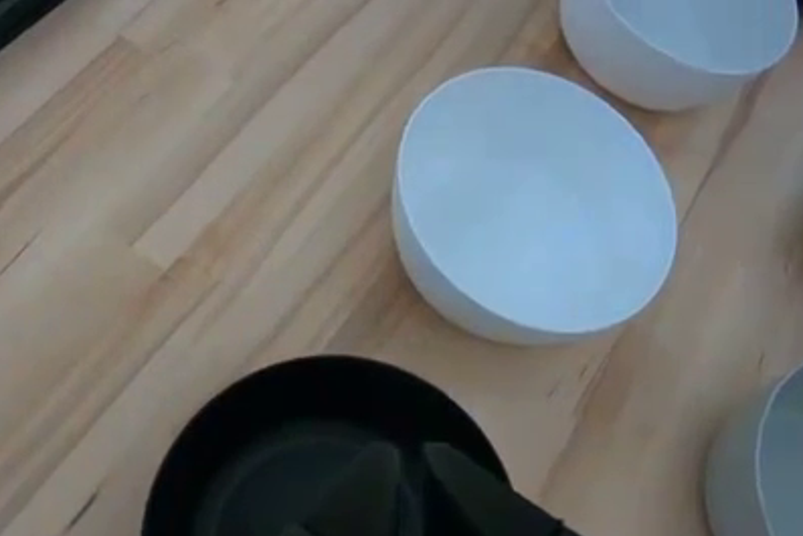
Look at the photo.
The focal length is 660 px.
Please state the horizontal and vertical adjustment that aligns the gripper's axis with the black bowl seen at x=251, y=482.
6 cm left and 11 cm down
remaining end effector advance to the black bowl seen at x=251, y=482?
18 cm
